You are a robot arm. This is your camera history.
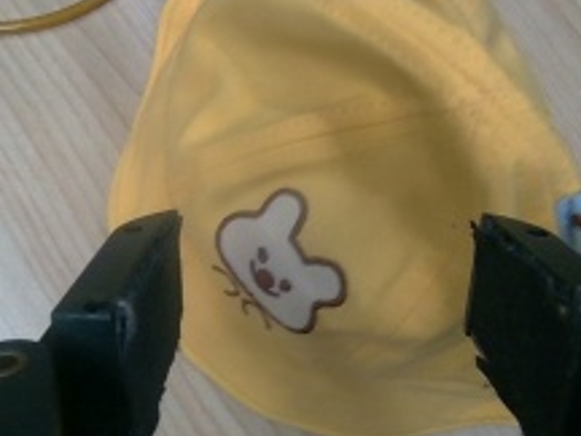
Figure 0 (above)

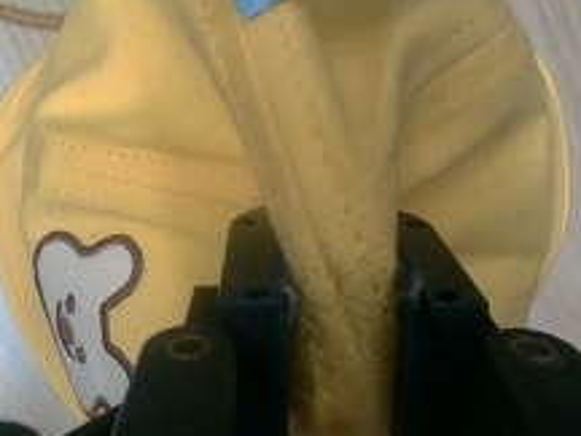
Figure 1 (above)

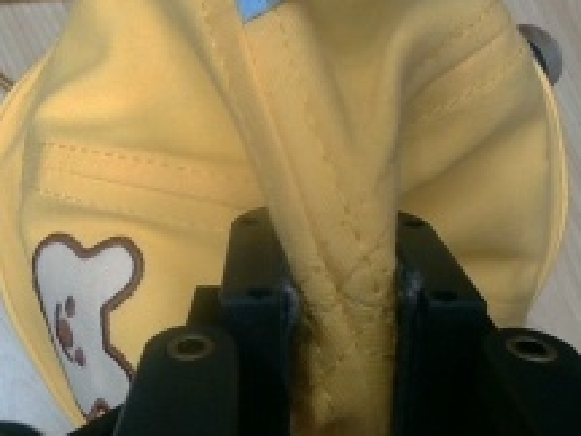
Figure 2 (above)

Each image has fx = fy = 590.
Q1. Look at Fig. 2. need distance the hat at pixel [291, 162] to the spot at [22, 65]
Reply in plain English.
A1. Looks like 12.1 inches.

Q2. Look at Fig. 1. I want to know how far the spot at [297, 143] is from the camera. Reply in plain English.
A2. That's 3.5 inches.

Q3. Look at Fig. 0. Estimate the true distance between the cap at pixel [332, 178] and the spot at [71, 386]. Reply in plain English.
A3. I'd say 4.4 inches.

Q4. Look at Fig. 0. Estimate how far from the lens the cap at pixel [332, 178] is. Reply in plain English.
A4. That's 6.7 inches.

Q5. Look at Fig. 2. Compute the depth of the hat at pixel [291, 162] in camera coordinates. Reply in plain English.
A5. About 3.5 inches.

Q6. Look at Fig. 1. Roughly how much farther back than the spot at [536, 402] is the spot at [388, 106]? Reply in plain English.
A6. About 1.5 inches.

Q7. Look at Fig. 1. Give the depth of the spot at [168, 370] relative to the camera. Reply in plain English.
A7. Its depth is about 2.6 inches.

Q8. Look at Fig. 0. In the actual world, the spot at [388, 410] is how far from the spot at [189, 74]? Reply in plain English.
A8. Looks like 6.1 inches.

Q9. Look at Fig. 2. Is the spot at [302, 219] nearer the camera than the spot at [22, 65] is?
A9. Yes.

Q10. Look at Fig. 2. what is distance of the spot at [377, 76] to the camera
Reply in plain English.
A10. Roughly 4.2 inches.

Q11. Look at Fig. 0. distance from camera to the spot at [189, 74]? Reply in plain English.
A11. I'd estimate 7.8 inches.

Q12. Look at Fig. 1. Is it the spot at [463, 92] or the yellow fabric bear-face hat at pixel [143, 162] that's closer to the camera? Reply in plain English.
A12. Pretty sure it's the yellow fabric bear-face hat at pixel [143, 162].

